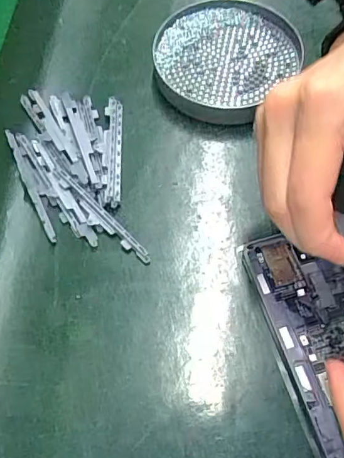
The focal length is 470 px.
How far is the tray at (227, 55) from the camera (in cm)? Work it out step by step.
Edge pixels: (152, 63), (304, 63)
Actual size: about 12.1 cm
Apparent size = 304 - 152 = 152 px
Depth = focal length * actual size / apparent size = 470 * 12.1 / 152 = 37.4 cm
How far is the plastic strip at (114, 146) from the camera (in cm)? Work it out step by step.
Edge pixels: (113, 97), (111, 209)
Actual size: about 8.1 cm
Apparent size = sqrt((113 - 111)^2 + (209 - 97)^2) = 112 px
Depth = focal length * actual size / apparent size = 470 * 8.1 / 112 = 34.0 cm
